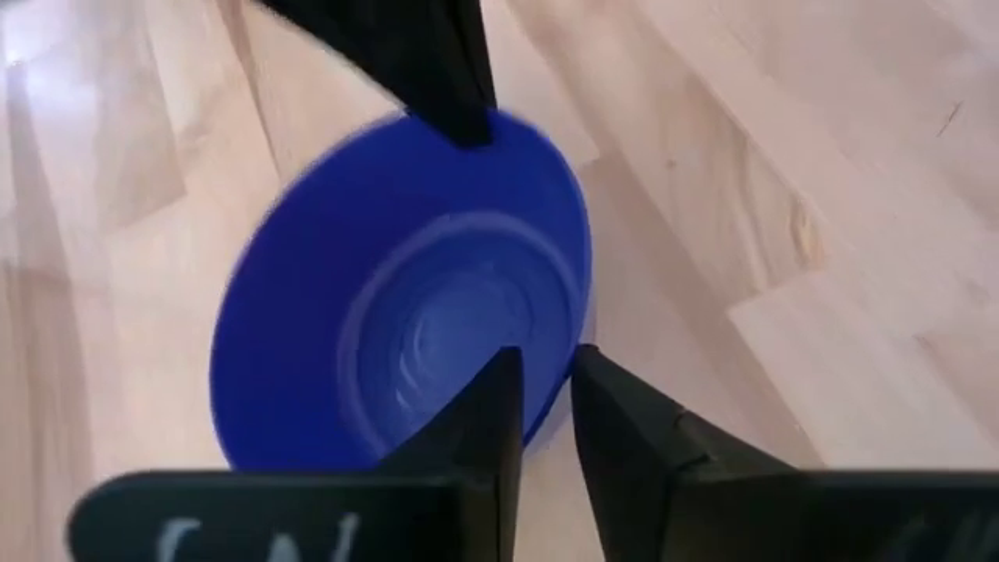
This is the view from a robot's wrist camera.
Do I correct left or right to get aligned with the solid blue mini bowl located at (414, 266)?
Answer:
left
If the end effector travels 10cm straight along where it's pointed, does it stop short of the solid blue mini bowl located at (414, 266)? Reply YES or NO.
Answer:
NO
